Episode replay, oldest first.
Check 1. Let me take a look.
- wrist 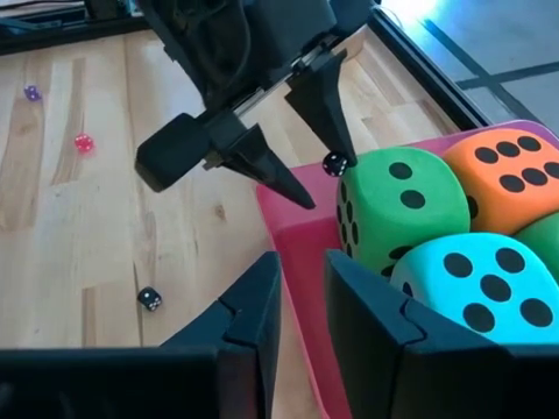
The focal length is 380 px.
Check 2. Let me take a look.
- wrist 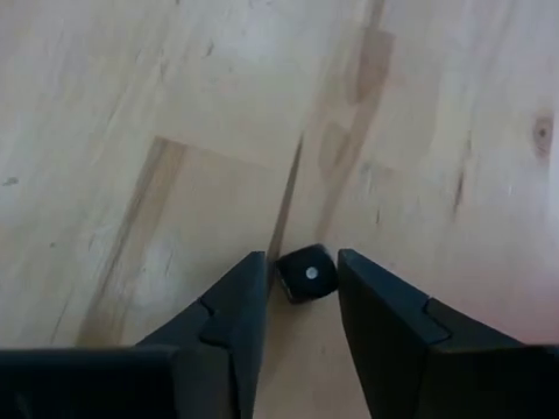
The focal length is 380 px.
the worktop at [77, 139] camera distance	11.4 cm
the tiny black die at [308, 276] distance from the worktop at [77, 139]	8.0 cm
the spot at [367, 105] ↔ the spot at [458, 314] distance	8.2 cm
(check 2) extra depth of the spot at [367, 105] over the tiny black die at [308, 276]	2.9 cm
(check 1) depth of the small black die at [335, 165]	27.7 cm
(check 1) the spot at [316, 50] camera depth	24.7 cm
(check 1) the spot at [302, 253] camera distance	33.1 cm
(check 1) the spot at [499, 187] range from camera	26.5 cm
